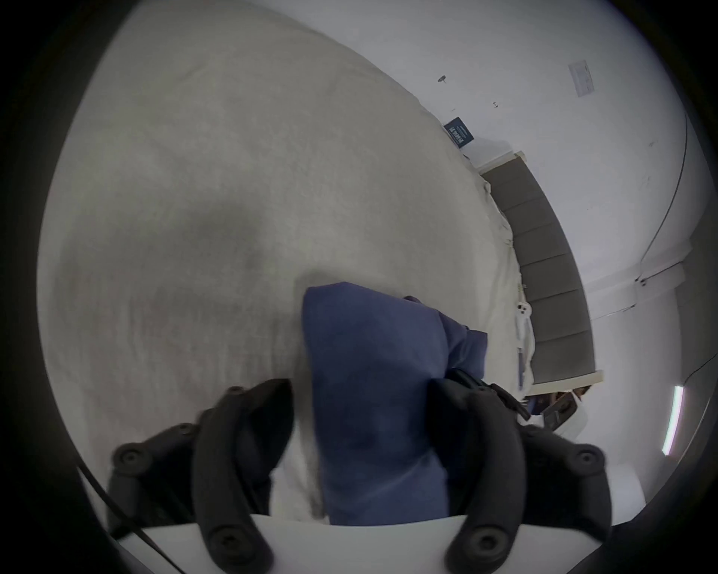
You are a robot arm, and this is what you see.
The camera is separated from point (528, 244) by 73 cm.
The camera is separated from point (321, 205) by 15 cm.
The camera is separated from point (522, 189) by 79 cm.
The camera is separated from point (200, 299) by 8 cm.
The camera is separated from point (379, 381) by 11 cm.
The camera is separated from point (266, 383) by 9 cm.
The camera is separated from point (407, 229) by 22 cm.
